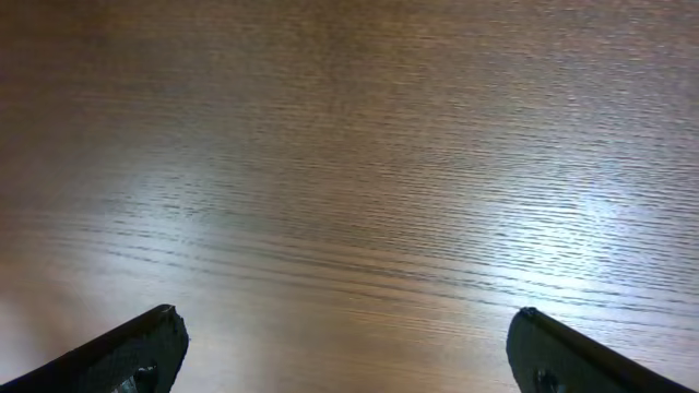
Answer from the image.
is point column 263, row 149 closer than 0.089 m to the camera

Nope

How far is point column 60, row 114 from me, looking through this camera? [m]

0.181 m

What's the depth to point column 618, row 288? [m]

0.181 m

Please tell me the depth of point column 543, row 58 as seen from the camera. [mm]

134 mm

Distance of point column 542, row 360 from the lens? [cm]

8.1 cm

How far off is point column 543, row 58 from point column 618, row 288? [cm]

12.9 cm

